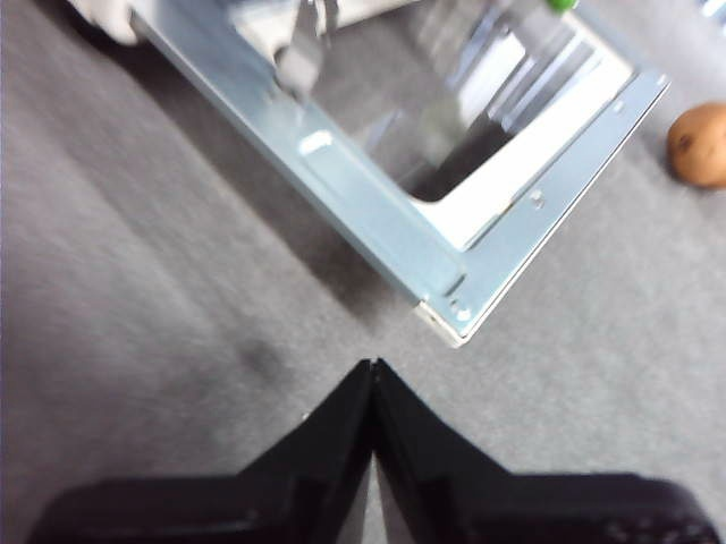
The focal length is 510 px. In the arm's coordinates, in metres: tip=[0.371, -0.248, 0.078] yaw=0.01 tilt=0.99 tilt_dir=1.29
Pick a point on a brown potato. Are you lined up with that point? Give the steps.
Brown potato: pixel (697, 136)
Spot straight below the gripper: (298, 456)
Error right in the image ≈ 0.262 m
Error up in the image ≈ 0.234 m
Image right, in the arm's axes = (cos(yaw), sin(yaw)) = (cos(0.01), sin(0.01)) = (1.000, 0.010)
Image up, in the arm's axes = (-sin(yaw), cos(yaw)) = (-0.010, 1.000)
Move = error right × image right + error up × image up = 0.262 × (1.000, 0.010) + 0.234 × (-0.010, 1.000) = (0.260, 0.237) m
Goal = tip + move = (0.371, -0.248) + (0.260, 0.237) = (0.631, -0.011) m
Length of the move = √(0.260² + 0.237²) = 0.352 m
Lined up (within 0.02 m)? 0.352 ≥ 0.02, so no
